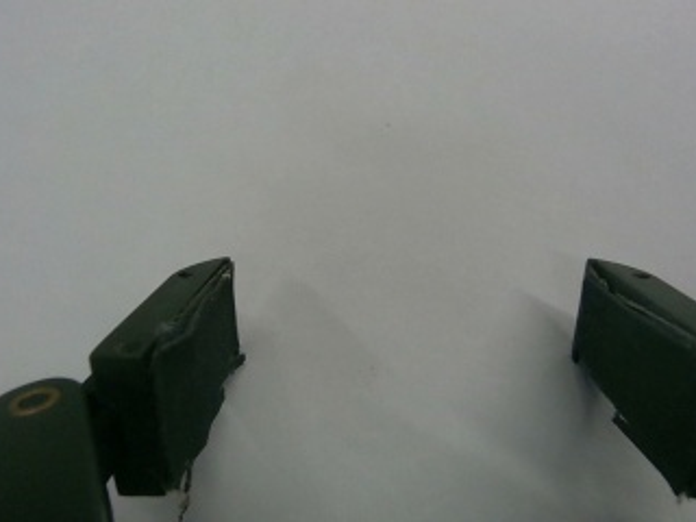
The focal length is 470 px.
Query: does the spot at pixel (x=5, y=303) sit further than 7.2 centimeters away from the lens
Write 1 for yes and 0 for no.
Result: 1
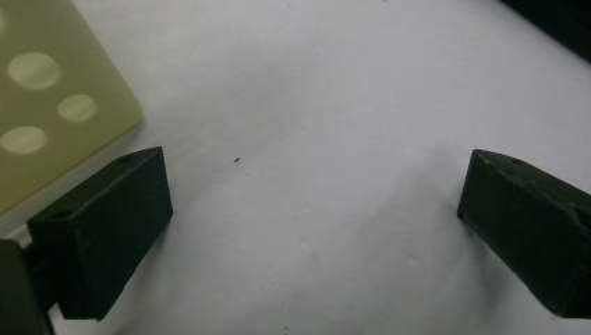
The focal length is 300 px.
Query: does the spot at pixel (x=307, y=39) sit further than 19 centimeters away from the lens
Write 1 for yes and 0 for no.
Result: 0
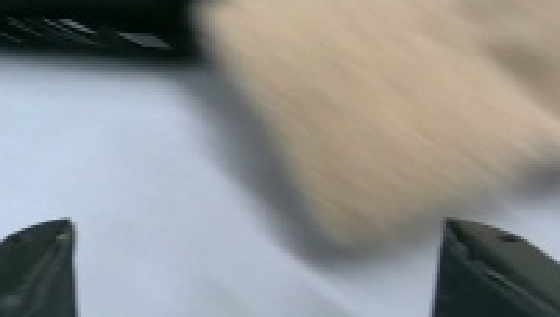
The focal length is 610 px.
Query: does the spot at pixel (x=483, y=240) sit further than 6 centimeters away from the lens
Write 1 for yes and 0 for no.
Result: 1
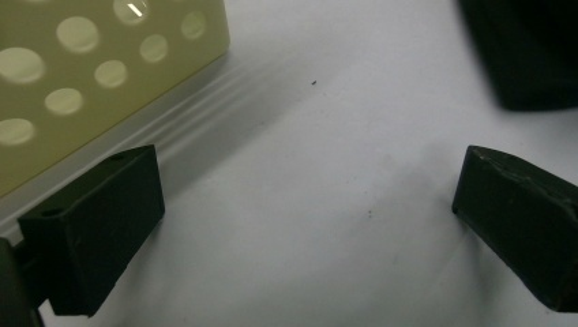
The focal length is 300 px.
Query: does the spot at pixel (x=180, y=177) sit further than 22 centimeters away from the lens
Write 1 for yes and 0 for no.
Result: 0
